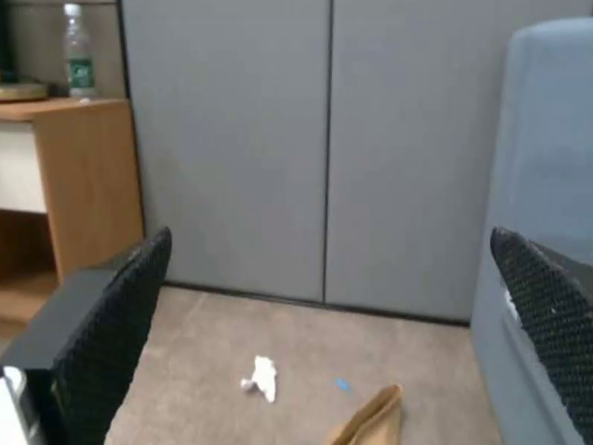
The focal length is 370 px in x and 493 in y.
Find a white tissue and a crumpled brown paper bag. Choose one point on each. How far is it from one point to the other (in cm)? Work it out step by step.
White tissue: pixel (262, 377), depth ~ 84.7 cm
Crumpled brown paper bag: pixel (365, 440), depth ~ 70.0 cm
Gap in the image plane ~ 21.7 cm
Depth gap = 84.7 - 70.0 = 14.7 cm
Distance = sqrt(gap in the image plane**2 + depth gap**2) = sqrt(21.7**2 + 14.7**2) = 26.2 cm
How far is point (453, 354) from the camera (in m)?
0.945
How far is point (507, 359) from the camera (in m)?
0.634
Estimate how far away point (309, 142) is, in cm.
96.5
